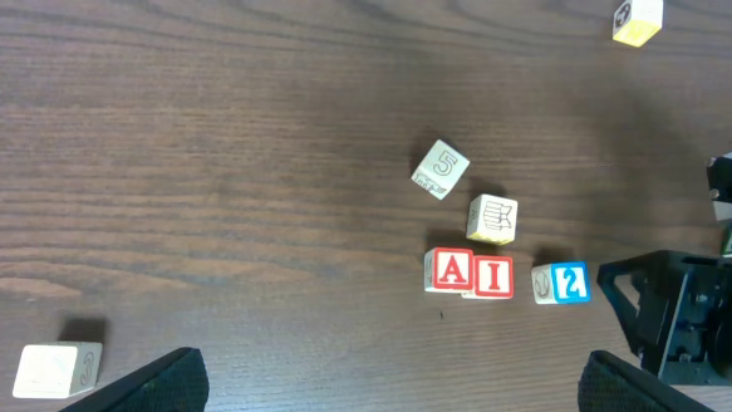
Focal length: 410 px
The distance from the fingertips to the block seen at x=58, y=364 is 254 millimetres.
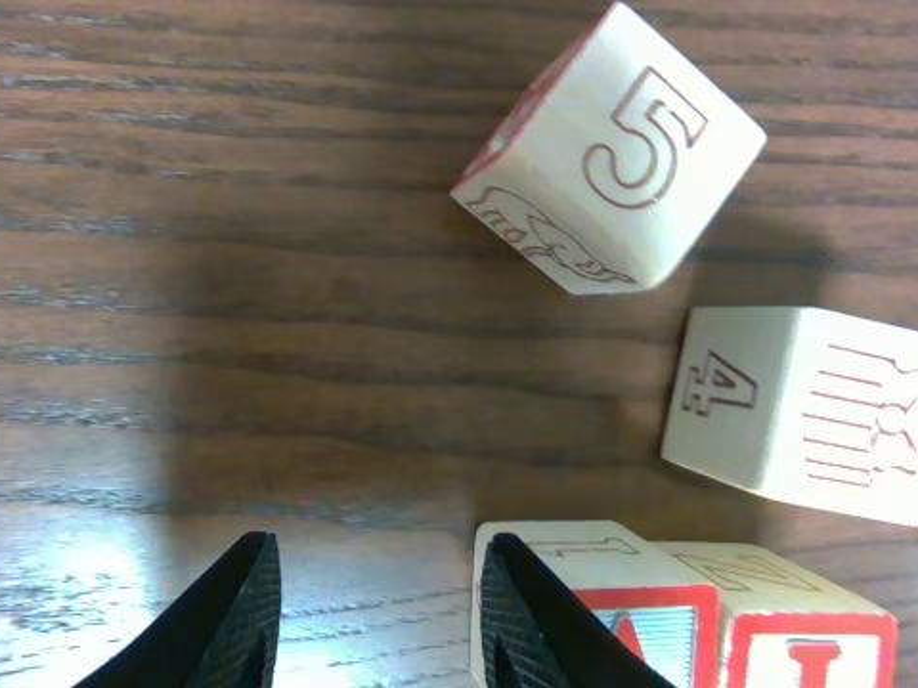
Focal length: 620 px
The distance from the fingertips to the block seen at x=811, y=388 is 72 millimetres.
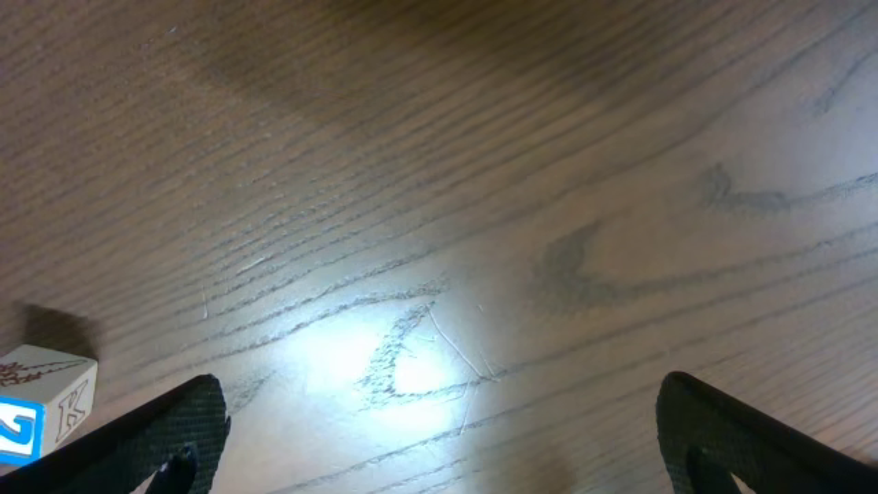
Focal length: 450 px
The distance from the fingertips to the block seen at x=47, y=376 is 169 millimetres.
